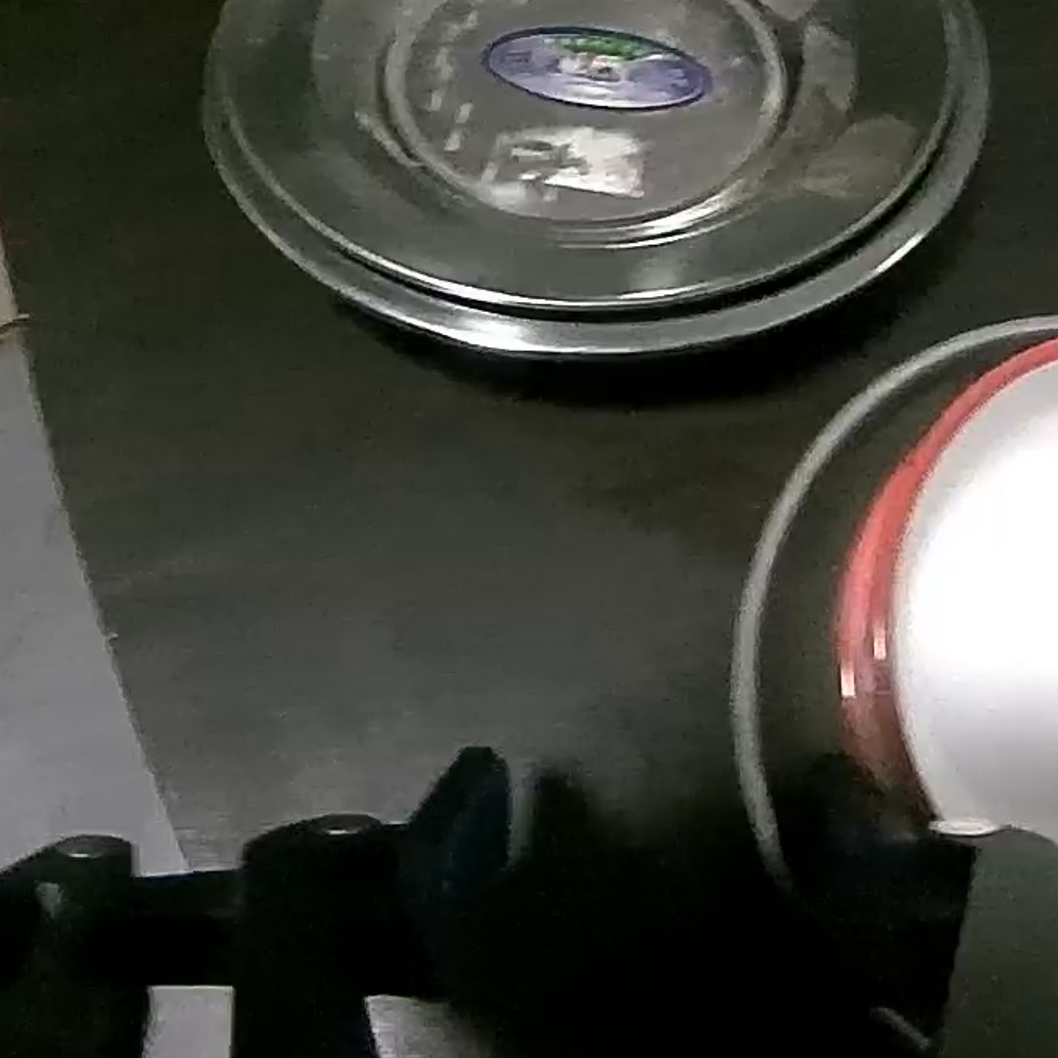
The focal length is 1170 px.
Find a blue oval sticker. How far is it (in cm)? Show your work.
Location: (592, 69)
Edges: (481, 57), (711, 80)
Size in pixels = sqrt((711 - 481)**2 + (80 - 57)**2) = 231 px
Real size ~ 5.3 cm
Distance from the camera = focal length * real size / size in pixels = 1170 * 5.3 / 231 = 26.8 cm
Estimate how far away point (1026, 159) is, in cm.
26.4
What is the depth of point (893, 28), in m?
0.245
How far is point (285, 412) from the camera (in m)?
0.227
